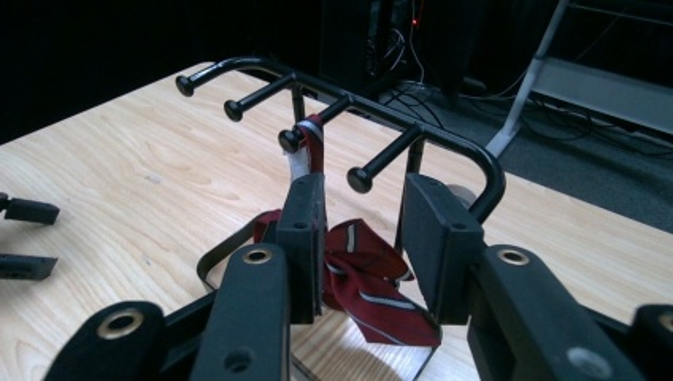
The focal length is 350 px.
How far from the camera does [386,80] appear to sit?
180.6cm

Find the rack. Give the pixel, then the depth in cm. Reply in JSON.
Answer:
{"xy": [443, 138], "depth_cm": 16.8}

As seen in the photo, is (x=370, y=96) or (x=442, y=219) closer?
(x=442, y=219)

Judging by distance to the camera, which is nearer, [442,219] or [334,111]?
[442,219]

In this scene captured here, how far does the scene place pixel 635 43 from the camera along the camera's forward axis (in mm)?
1398

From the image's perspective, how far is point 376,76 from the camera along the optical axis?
1.80 meters

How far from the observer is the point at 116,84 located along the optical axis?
42.13 inches

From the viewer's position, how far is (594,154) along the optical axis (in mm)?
1548

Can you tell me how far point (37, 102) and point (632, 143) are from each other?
2.30m

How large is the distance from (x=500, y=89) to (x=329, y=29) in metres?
1.01

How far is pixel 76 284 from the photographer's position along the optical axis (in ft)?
1.05

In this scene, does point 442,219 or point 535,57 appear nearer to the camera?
point 442,219

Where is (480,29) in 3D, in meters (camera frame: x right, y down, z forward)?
(0.570, -0.636, 1.356)

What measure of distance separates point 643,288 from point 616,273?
0.02m

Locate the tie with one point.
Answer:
(365, 286)

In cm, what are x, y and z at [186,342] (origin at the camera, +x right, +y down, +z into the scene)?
(-2.8, 2.8, 6.3)

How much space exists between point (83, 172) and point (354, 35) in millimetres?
1265

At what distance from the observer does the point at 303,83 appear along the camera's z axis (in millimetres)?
214

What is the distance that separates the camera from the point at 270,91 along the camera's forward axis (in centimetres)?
20.4
